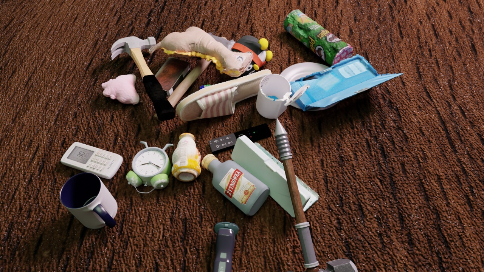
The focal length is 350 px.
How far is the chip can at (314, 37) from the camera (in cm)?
99.6
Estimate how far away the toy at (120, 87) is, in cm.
91.7
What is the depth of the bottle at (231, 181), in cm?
73.5
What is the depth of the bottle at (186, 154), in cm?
77.5
